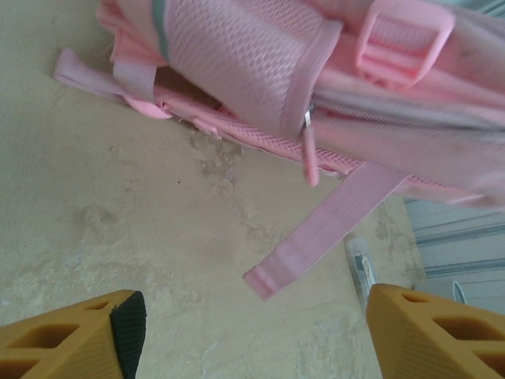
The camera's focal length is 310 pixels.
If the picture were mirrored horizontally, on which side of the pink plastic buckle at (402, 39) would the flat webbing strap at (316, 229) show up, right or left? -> right
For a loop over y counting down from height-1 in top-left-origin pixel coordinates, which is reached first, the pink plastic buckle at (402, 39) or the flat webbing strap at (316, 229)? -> the flat webbing strap
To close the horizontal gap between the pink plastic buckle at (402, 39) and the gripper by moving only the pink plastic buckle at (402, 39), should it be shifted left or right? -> left
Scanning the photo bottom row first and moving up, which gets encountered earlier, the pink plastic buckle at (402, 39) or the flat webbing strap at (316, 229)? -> the flat webbing strap
